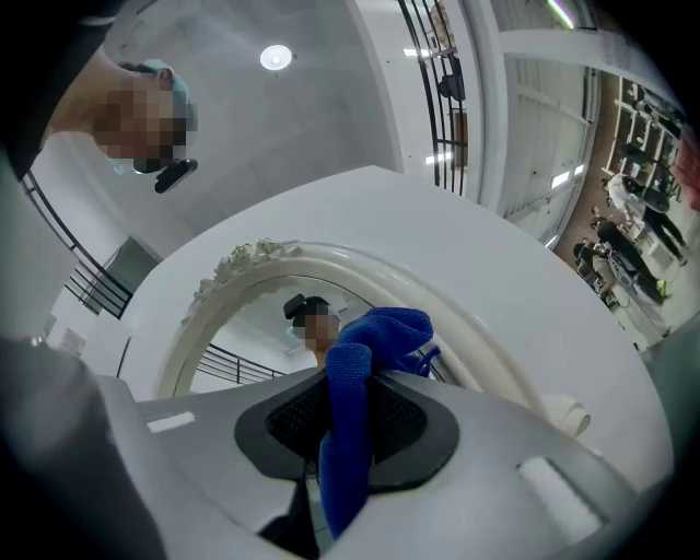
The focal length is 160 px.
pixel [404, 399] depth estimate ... 6 cm
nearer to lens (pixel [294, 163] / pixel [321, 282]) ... pixel [321, 282]
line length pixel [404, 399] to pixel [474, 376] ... 8 cm
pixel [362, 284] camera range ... 18 cm
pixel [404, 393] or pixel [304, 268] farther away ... pixel [304, 268]
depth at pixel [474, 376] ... 9 cm
